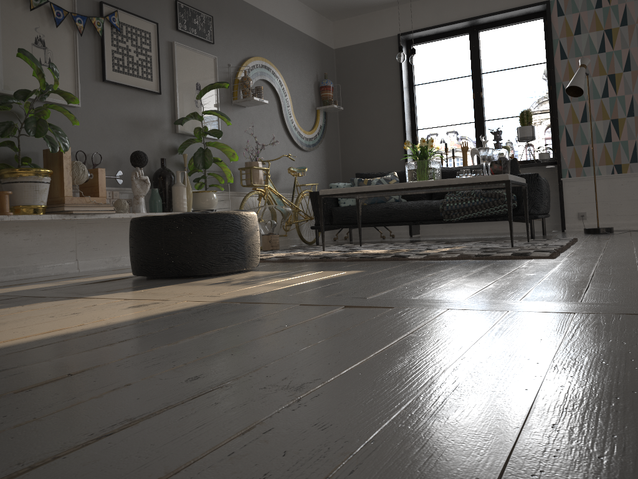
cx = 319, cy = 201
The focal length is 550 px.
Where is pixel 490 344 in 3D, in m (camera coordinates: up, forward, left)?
(-0.28, 1.09, -0.34)

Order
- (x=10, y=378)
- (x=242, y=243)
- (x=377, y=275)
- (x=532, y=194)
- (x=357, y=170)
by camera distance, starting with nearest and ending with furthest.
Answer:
(x=10, y=378)
(x=377, y=275)
(x=242, y=243)
(x=532, y=194)
(x=357, y=170)

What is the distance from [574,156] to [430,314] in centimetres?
541

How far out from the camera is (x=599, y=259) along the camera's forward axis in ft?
8.86

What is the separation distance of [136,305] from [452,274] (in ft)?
4.28

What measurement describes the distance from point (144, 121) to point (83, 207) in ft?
3.78

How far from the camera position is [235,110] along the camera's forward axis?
18.3ft

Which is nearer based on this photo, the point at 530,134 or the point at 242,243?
the point at 242,243

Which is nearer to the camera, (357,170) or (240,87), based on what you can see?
(240,87)

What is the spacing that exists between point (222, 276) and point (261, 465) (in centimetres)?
233

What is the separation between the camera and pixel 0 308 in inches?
80.8

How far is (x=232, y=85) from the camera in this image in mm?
5507

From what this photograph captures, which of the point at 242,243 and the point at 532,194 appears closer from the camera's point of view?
the point at 242,243

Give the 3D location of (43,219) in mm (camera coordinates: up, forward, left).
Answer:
(-105, 3316, 1658)

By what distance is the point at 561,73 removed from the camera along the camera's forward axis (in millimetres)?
6210

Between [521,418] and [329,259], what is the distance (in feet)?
9.40

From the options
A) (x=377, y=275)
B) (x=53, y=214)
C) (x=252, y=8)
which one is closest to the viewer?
(x=377, y=275)

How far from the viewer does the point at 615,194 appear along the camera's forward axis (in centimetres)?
594

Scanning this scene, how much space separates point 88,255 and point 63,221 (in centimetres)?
31

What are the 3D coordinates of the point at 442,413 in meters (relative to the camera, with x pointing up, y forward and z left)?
(-0.28, 0.73, -0.16)

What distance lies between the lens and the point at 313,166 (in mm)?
6896

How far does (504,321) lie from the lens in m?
1.30

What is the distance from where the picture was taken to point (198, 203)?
15.3ft
